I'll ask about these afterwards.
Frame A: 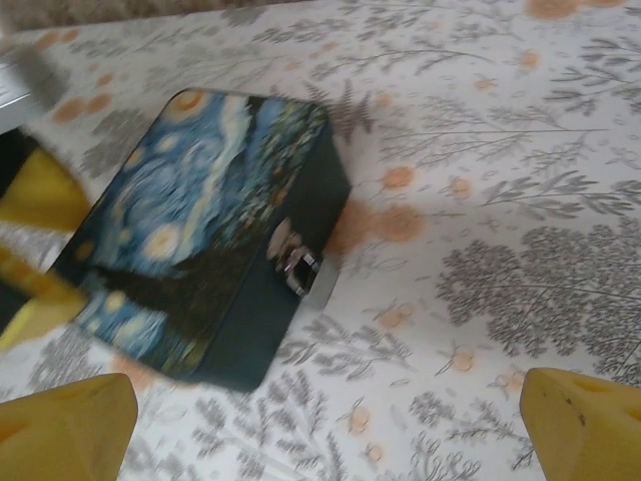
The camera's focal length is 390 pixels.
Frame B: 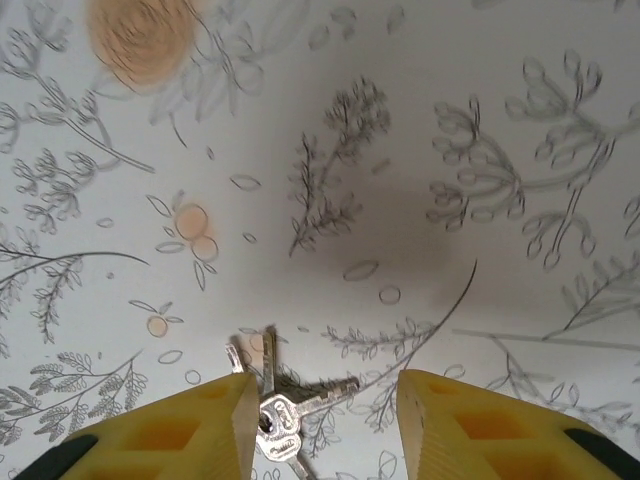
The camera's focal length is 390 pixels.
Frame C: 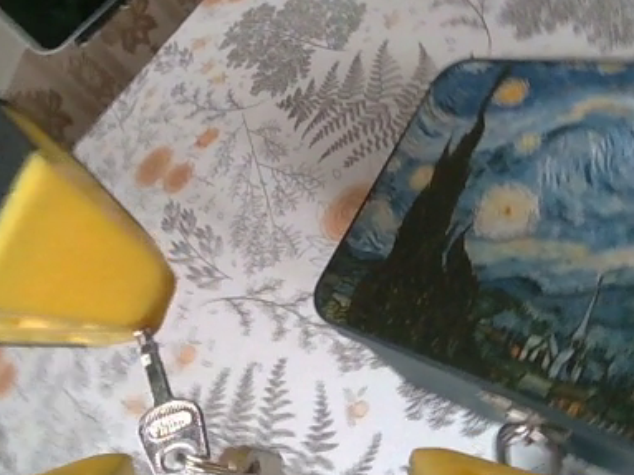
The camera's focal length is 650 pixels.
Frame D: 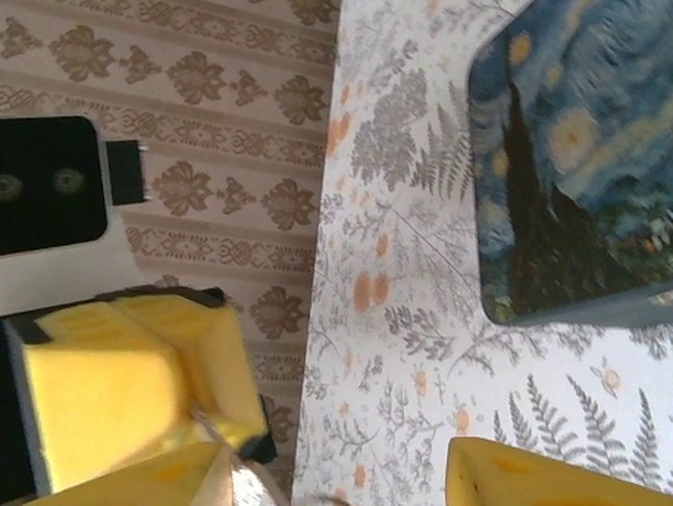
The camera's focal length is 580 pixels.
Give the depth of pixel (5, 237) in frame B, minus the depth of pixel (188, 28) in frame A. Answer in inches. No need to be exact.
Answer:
-12 inches.
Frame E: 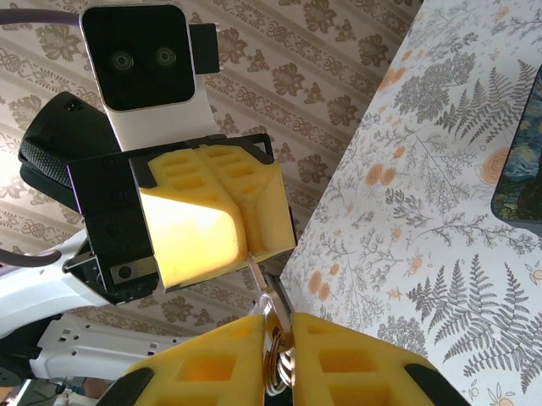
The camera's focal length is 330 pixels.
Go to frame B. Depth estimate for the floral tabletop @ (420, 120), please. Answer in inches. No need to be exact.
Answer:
4 inches.
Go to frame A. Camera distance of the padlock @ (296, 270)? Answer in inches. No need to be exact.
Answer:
9 inches.
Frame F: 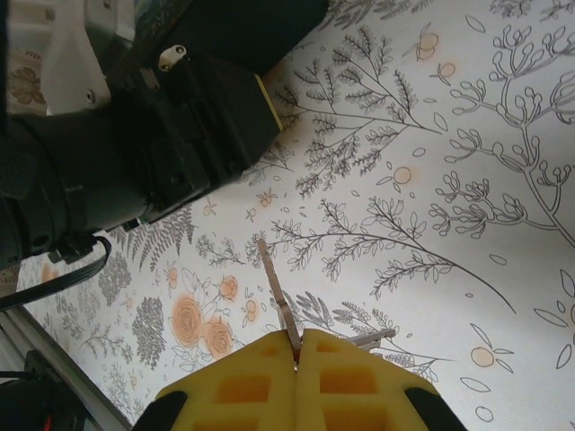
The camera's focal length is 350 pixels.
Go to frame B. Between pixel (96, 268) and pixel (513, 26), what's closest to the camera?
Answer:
Pixel (513, 26).
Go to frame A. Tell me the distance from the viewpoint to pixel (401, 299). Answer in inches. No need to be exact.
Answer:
10 inches.
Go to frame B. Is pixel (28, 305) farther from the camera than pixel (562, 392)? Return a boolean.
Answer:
True
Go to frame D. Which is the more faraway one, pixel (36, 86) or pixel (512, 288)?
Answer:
Pixel (36, 86).
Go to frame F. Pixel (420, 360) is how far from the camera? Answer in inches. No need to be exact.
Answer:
6 inches.
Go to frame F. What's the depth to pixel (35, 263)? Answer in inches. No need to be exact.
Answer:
22 inches.
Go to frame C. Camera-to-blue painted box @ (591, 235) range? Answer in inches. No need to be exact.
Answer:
8 inches.
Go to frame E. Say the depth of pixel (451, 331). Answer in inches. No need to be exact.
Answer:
12 inches.
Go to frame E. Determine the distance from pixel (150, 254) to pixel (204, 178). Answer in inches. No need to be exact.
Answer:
3 inches.
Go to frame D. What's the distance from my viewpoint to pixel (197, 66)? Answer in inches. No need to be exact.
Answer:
28 inches.
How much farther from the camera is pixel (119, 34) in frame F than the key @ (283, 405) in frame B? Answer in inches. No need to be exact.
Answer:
2 inches.
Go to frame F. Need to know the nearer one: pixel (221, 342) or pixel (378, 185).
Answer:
Pixel (378, 185).
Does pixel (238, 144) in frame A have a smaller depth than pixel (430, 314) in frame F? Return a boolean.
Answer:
False
